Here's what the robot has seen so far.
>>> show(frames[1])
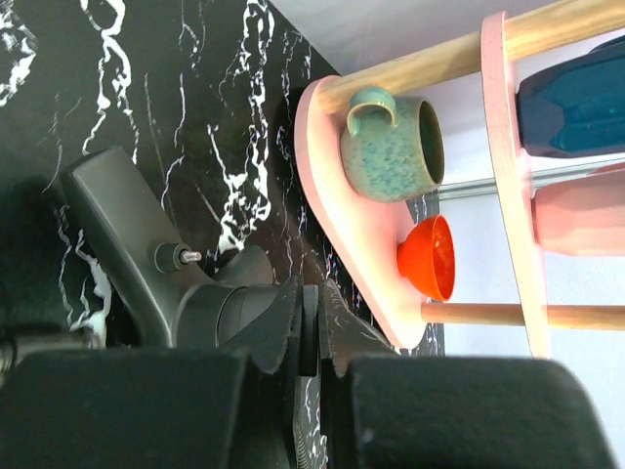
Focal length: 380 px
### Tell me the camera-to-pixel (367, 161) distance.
Maybe 367mm.

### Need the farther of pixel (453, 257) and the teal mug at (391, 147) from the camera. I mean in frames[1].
Pixel (453, 257) is further away.

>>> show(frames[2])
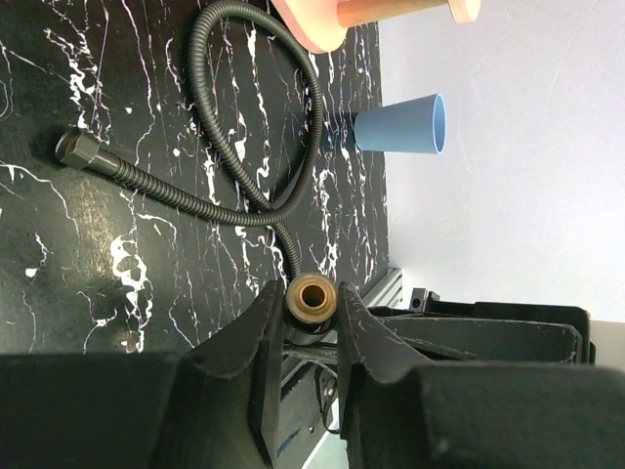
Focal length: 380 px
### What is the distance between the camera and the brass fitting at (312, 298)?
Looks like 138mm.

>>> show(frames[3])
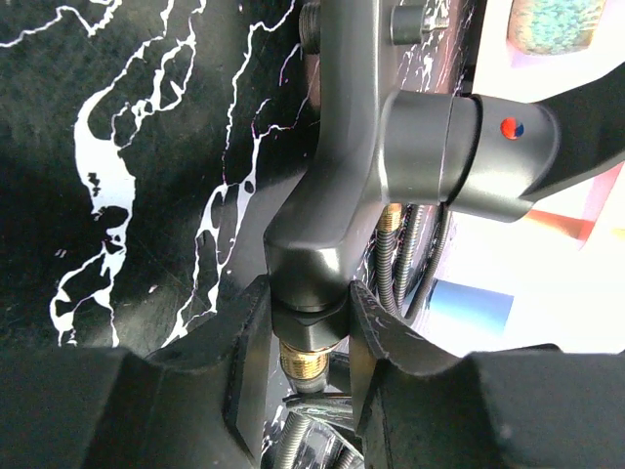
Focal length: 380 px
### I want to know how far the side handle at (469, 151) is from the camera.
About 149mm from the camera.

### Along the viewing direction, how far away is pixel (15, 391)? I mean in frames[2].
Around 32mm.

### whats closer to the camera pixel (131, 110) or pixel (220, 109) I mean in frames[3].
That would be pixel (131, 110).

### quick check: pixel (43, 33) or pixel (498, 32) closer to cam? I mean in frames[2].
The closer one is pixel (43, 33).

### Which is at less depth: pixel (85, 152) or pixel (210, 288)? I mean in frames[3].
Pixel (85, 152), by the look of it.

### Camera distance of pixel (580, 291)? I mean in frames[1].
714mm, roughly.

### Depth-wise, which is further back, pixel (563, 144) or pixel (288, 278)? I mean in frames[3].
Pixel (563, 144).

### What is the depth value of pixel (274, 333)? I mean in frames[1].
Approximately 88mm.

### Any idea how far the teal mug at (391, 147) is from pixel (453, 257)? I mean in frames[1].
Roughly 248mm.

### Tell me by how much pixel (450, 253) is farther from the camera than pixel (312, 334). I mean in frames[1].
Pixel (450, 253) is farther by 427mm.

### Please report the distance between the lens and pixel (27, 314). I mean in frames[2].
I'd say 220mm.

